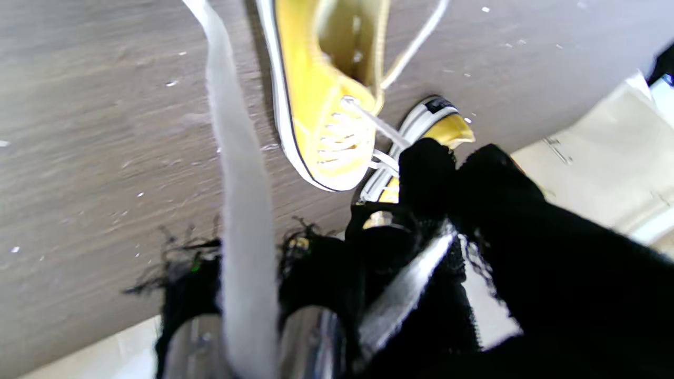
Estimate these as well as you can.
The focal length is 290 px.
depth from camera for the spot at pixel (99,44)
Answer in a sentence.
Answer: The camera is 138 mm from the spot at pixel (99,44).
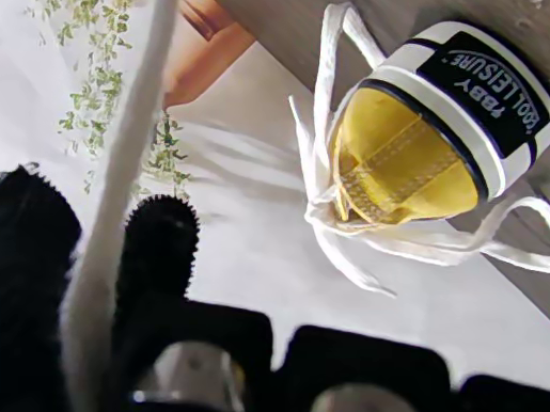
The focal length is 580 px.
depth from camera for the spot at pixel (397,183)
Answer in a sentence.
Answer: The camera is 202 mm from the spot at pixel (397,183).
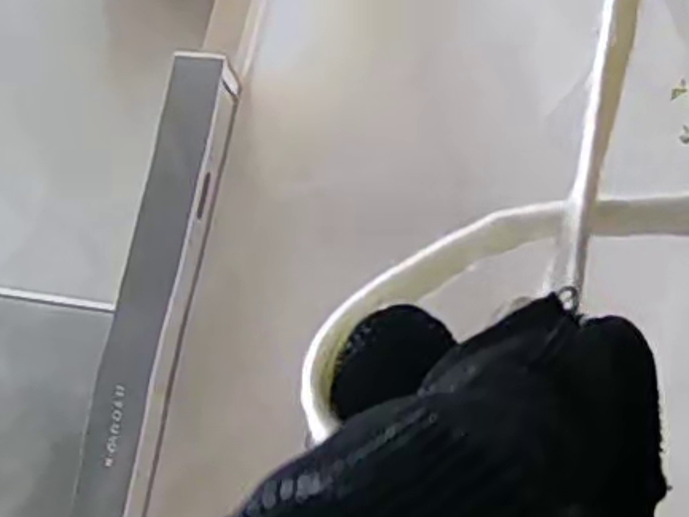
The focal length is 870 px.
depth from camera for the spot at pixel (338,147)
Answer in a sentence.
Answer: The camera is 610 mm from the spot at pixel (338,147).
